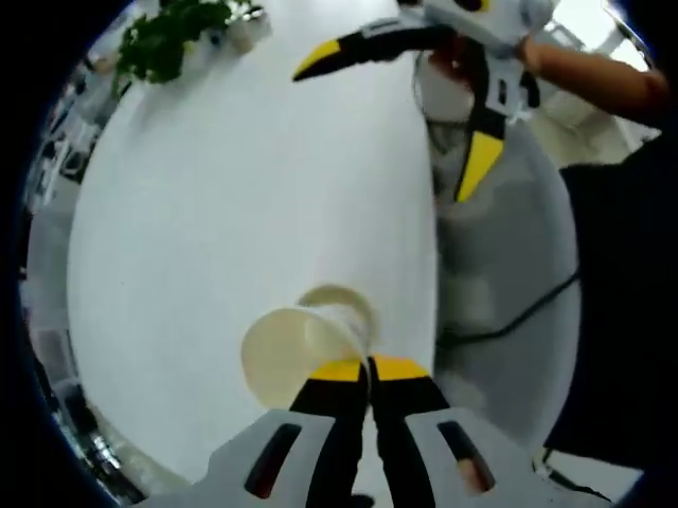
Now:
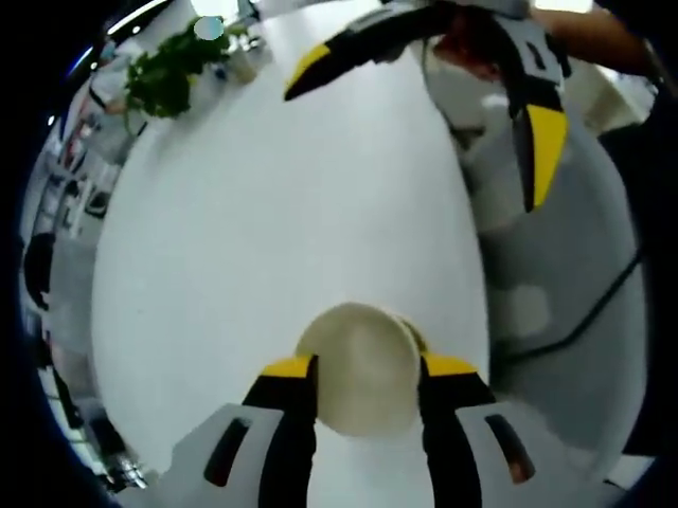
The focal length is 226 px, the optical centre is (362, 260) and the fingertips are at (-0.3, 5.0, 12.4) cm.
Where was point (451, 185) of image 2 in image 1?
[420, 186]
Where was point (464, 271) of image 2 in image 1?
[421, 265]
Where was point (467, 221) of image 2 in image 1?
[430, 220]
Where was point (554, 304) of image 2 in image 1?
[495, 300]
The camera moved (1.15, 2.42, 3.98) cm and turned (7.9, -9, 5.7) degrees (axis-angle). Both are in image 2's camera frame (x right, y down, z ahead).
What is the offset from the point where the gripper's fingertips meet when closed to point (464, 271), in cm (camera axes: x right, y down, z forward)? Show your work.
Match in image 1: (421, 265)
Lens distortion: small
Corrected for the turn = (421, 265) rotated by (-7.9, 9, -5.7) degrees = (464, 289)
Parallax in y = 289 - 271 = 18 px
Pixels from centre = 289 - 260 = 29 px
Depth = (focal length · move down - pixels from centre · move ahead) / parallax = (226 · 2.42 - 29 · 3.98) / 18 = (546.92 - 115.42) / 18 = 431.5 / 18 = 24.0 cm
Right of the camera ≈ 11.7 cm
Down from the camera ≈ 1.2 cm
From the fingertips = (right, down, depth) - fingertips = (11.7, 1.2, 24.0) - (-0.3, 5.0, 12.4) = (12.0, -3.8, 11.6) cm
Would closing now pinch that exact spot? no
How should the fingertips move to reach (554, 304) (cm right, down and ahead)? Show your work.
Match in image 1: (495, 300)
Lens distortion: too large to triangulate
Depth by eye ≈ 16.8 cm
Right of the camera ≈ 20.0 cm
Down from the camera ≈ 4.5 cm
From the fingertips = (right, down, depth) - fingertips = (20.0, 4.5, 16.8) - (-0.3, 5.0, 12.4) = (20.3, -0.5, 4.4) cm
Would closing now pinch that exact spot? no
